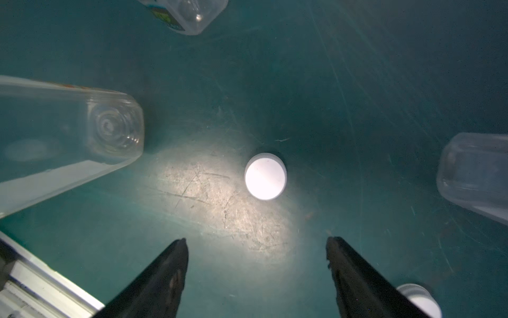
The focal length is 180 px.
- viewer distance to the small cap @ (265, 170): 6.5in
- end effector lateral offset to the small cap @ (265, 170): 0.4in to the right
